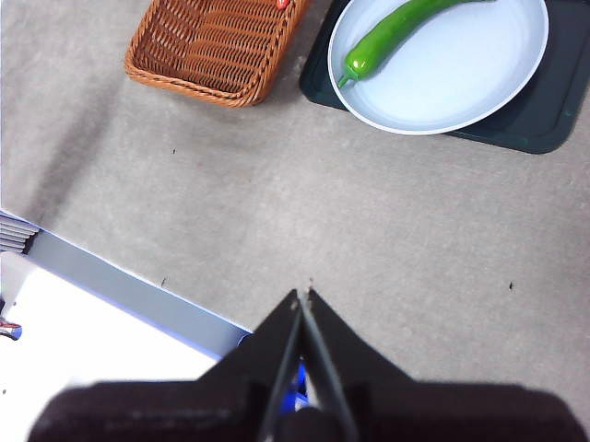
**What's the distance from my viewpoint to the blue plate near [461, 92]? No need to be exact.**
Close to 15 inches.

**I need to know which is nearer the camera, the surface at [487, 348] or the surface at [295, 279].**
The surface at [487, 348] sits closer.

**does the black tray near [544, 121] exceed 7.8 inches in distance from the camera
Reply YES or NO.**
YES

**The surface at [497, 78] is less than 10 inches from camera, true? Reply YES or NO.**
NO

